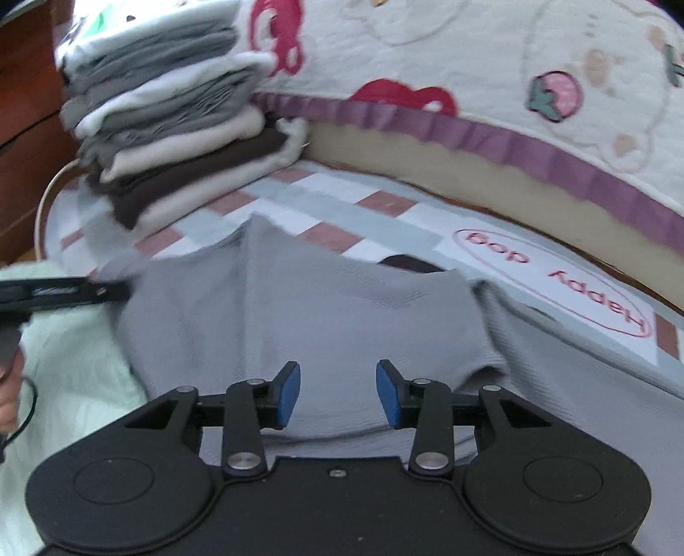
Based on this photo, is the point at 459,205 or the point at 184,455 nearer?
the point at 184,455

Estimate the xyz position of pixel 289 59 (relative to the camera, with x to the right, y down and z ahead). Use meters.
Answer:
(-0.088, -0.440, 0.472)

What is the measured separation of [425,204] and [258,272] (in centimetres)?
26.4

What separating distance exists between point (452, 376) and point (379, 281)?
0.104 meters

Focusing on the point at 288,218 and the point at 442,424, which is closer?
the point at 442,424

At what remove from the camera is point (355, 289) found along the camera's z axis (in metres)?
0.261

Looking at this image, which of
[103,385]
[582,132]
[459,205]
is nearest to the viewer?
[103,385]

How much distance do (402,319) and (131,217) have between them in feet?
1.260

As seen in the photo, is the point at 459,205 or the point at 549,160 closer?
the point at 549,160

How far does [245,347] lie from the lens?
22.8 cm

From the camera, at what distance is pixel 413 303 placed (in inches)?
9.42

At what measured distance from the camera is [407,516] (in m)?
0.043

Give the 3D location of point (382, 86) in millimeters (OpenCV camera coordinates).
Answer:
(70, -311, 399)

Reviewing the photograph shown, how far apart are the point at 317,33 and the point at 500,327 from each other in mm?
530

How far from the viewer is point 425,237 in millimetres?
356

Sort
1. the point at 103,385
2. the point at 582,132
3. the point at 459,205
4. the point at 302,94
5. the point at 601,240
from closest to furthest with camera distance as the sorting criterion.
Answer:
the point at 103,385, the point at 582,132, the point at 601,240, the point at 459,205, the point at 302,94

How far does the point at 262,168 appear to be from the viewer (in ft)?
1.701

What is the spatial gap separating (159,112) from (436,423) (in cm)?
47.1

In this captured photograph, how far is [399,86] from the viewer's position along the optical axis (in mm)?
382

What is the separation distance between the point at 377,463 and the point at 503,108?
0.413 meters

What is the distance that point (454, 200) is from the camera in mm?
430

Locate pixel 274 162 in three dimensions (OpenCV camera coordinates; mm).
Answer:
(-111, -240, 535)

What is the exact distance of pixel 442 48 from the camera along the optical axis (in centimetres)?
30.7
